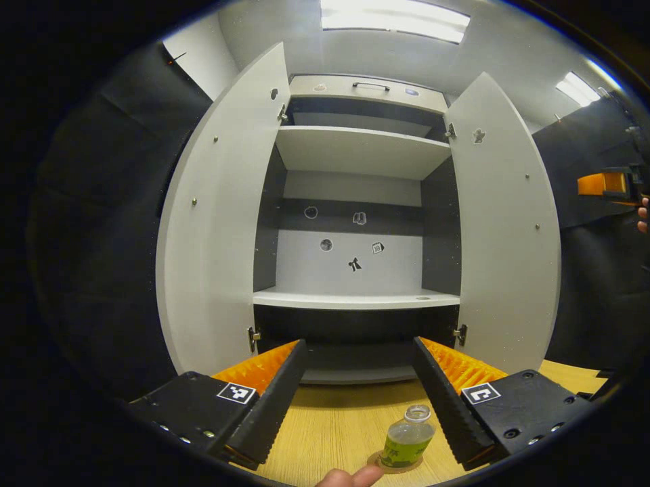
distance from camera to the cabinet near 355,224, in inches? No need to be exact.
Looks like 27 in.
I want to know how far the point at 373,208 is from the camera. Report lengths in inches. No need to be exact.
Approximately 27 in.
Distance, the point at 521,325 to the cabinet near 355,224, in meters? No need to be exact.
Roughly 0.55 m.
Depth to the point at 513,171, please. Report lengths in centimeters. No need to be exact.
Around 25 cm.
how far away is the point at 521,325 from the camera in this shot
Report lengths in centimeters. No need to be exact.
Approximately 21 cm.
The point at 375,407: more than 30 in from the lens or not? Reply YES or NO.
NO
